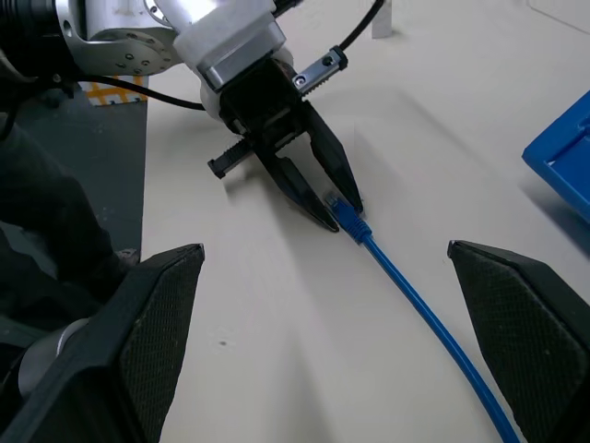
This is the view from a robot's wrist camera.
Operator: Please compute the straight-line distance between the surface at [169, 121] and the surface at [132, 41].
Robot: 9.8 cm
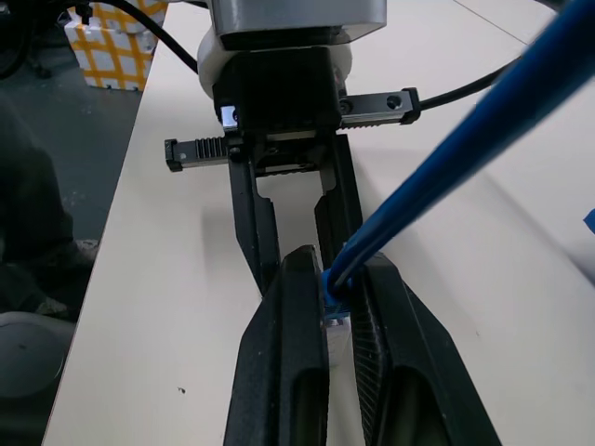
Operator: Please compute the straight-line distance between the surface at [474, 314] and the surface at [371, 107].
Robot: 10.0 cm
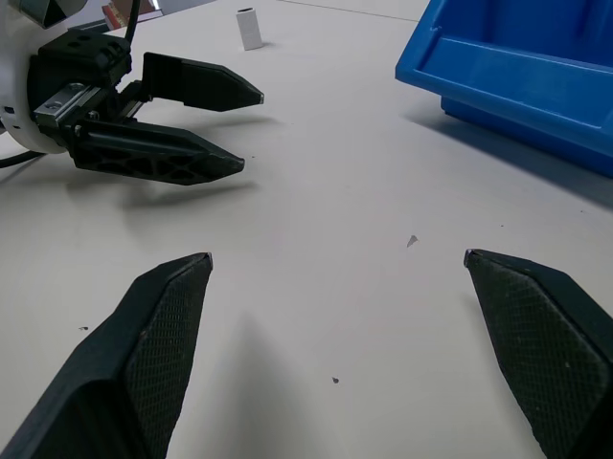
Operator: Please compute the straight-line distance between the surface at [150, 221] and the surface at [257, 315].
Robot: 8.7 cm
